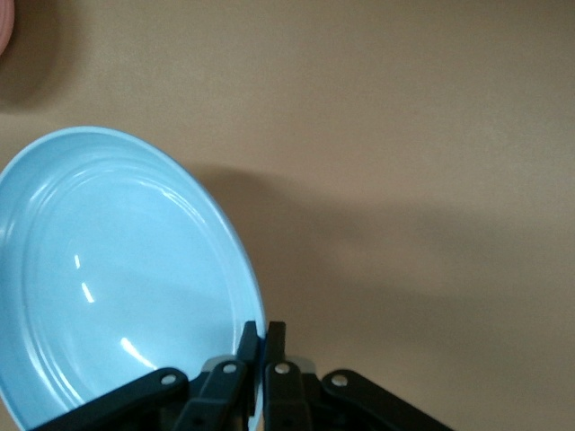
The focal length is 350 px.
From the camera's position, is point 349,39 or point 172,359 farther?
point 349,39

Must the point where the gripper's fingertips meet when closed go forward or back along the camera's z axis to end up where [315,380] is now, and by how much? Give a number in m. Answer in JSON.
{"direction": "back", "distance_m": 0.045}

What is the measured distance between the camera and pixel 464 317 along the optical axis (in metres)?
0.298

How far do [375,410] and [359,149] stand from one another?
0.695 ft

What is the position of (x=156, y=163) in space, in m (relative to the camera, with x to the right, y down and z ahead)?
(-0.060, -0.024, 0.157)

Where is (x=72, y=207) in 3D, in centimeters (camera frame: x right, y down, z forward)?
(-11.3, -0.5, 17.9)

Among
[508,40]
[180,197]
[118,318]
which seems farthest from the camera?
[508,40]

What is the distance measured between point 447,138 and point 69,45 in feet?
1.005

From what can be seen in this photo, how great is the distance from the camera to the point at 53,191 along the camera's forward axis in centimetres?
17.8

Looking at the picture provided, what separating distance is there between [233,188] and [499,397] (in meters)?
0.302

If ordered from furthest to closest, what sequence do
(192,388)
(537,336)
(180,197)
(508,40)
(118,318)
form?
(537,336) → (508,40) → (118,318) → (180,197) → (192,388)

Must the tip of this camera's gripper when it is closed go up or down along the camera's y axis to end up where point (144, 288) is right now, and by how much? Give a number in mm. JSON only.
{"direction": "up", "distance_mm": 23}

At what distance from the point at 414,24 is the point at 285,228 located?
7.27 inches

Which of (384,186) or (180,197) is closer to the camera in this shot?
(180,197)

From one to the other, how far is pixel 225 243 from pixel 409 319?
0.684 ft

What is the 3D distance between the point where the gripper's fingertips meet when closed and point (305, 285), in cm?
13.6

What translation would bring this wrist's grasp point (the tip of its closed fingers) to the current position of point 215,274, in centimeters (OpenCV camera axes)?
(-2.5, -3.2, 0.2)

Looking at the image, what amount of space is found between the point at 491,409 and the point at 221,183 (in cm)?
31.5

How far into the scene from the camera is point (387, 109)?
0.270m

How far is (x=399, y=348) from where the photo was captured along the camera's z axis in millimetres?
306

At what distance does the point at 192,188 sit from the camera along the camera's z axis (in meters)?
0.150

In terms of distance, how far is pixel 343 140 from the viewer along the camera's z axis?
0.275m

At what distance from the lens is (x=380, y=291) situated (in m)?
0.296

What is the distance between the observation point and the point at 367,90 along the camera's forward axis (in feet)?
0.879

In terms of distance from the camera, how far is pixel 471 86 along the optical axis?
0.868ft

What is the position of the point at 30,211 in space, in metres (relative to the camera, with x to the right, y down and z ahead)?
(-0.137, -0.003, 0.182)

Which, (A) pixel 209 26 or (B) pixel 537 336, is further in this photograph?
(B) pixel 537 336
